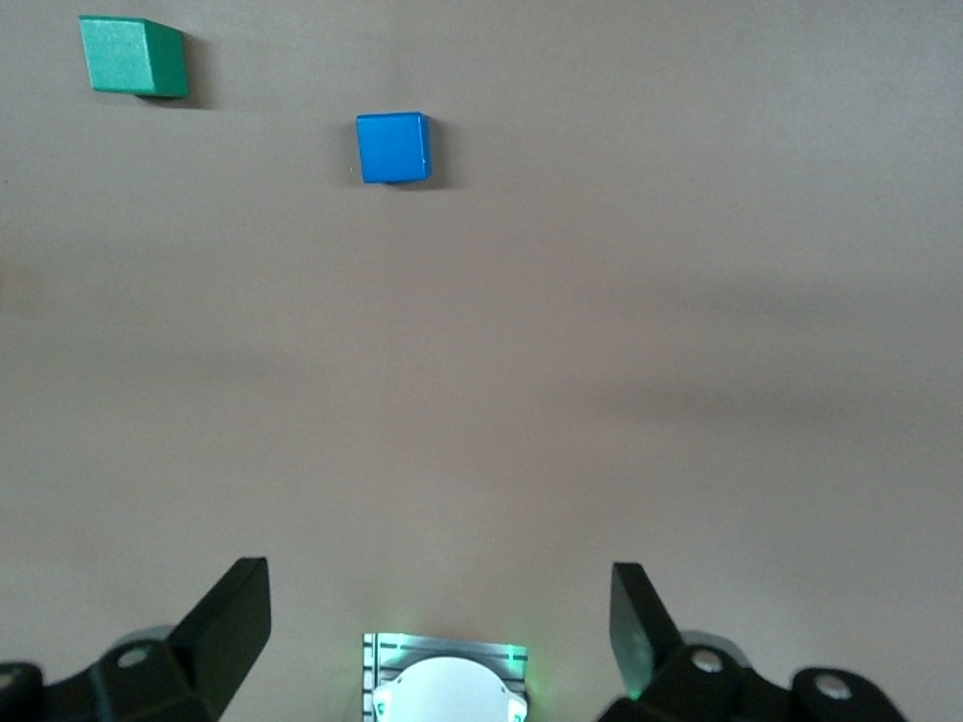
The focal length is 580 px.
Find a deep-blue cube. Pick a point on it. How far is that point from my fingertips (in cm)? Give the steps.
Where the fingertips would meet: pixel (446, 575), depth ~ 16.4 cm
Deep-blue cube: pixel (393, 139), depth ~ 44.4 cm
Forward = object depth - fingertip depth = 44.4 - 16.4 = 28.0 cm
Right of the fingertips ~ -5.9 cm
Down from the fingertips ~ -23.1 cm
Straight-line distance = sqrt(forward**2 + right**2 + down**2) = sqrt(28.0**2 + (-5.9)**2 + (-23.1)**2) = 36.8 cm
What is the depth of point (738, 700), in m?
0.097
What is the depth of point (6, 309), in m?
0.552
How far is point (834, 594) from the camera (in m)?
0.646
